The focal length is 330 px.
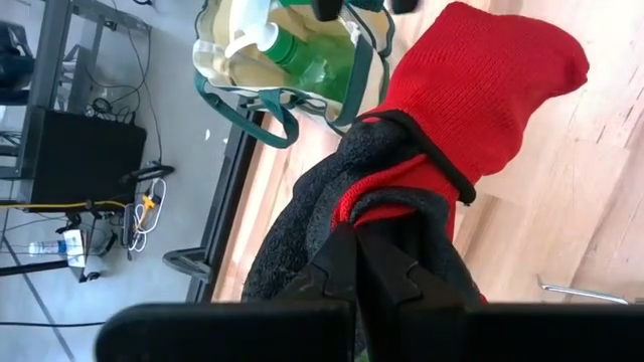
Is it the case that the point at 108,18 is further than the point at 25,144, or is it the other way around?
the point at 108,18

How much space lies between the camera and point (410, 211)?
11.0 cm

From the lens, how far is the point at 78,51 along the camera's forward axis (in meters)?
2.342

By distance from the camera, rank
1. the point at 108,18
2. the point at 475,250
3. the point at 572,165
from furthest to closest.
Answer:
1. the point at 108,18
2. the point at 475,250
3. the point at 572,165

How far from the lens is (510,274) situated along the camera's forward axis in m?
0.282

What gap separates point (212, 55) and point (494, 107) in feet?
0.938

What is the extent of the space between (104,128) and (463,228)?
2350 mm

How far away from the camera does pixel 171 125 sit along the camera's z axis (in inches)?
81.63

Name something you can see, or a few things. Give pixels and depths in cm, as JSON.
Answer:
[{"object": "green spool", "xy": [317, 62], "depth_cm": 32.2}]

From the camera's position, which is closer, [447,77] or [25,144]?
[447,77]

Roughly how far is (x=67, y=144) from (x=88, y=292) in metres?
1.345

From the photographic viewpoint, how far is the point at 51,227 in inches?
102.09

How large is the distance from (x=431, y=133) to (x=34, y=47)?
3011 millimetres

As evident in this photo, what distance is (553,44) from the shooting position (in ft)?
0.427

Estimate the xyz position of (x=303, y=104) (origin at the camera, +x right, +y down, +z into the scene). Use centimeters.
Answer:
(-1.7, -6.4, 26.1)

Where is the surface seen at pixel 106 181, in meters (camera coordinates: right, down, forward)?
(-1.398, -0.016, 2.066)

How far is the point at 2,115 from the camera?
8.758 feet

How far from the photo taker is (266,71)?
320 mm
